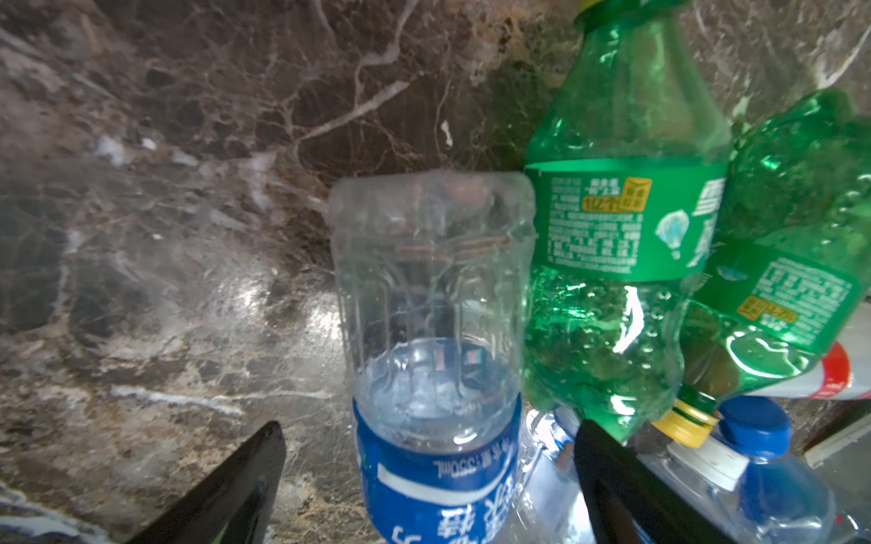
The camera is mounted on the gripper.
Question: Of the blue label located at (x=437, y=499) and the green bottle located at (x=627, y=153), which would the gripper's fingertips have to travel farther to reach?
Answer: green bottle

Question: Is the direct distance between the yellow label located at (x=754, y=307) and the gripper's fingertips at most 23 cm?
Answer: Yes.

